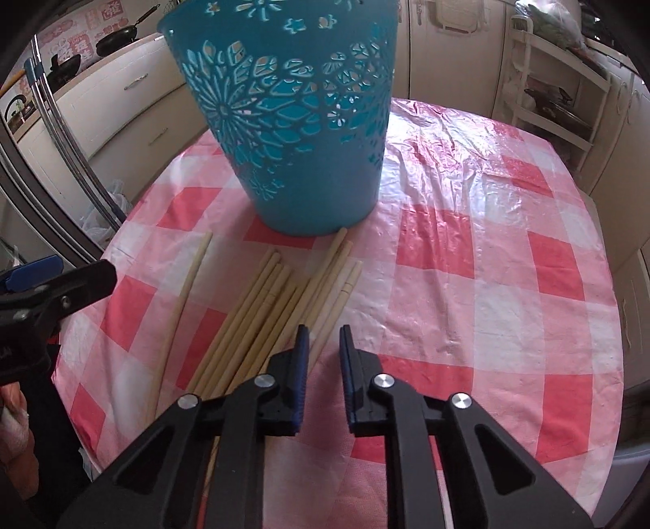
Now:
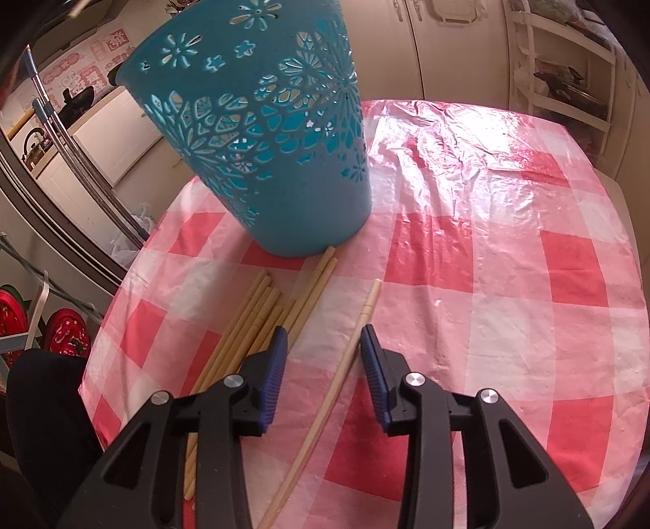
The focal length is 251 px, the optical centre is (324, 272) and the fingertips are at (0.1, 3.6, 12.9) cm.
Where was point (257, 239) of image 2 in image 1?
[264, 215]
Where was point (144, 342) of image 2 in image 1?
[130, 322]
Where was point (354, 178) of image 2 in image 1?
[376, 165]
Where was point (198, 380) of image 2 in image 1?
[201, 364]
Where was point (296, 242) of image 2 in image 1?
[311, 221]
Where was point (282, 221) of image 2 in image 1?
[304, 196]
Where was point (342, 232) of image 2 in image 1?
[355, 215]
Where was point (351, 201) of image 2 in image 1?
[367, 187]
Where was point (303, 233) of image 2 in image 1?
[322, 212]
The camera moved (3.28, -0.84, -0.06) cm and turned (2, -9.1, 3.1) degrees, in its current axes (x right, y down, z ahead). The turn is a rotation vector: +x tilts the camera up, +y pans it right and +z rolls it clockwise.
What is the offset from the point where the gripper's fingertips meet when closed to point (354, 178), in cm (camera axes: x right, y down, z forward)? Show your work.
Same point in image 1: (376, 165)
Lens distortion: small
Without the rotation = (376, 165) rotated by (-2, 9.1, -3.1) degrees = (412, 167)
Shift in x = 412 - 354 = 58 px
Pixels from centre = 412 - 324 = 88 px
Depth = (focal length * move right - pixels from centre * move ahead) / shift = (251 * 3.28 - 88 * (-0.06)) / 58 = (823.28 - (-5.28)) / 58 = 828.56 / 58 = 14.3 cm
Right of the camera: about 1.8 cm
Down from the camera: about -5.6 cm
Offset = (right, down, depth) - fingertips = (1.8, -5.6, 14.3) - (0.1, 3.6, 12.9) = (1.7, -9.2, 1.4) cm
Is that point where the fingertips would close? no
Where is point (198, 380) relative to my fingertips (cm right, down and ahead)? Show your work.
Same point in image 1: (201, 364)
Lens distortion: too large to triangulate
Depth: about 13.5 cm
Right of the camera: about -8.1 cm
Down from the camera: about 6.9 cm
Offset = (right, down, depth) - fingertips = (-8.1, 6.9, 13.5) - (0.1, 3.6, 12.9) = (-8.2, 3.3, 0.6) cm
Is that point where the fingertips would close? no
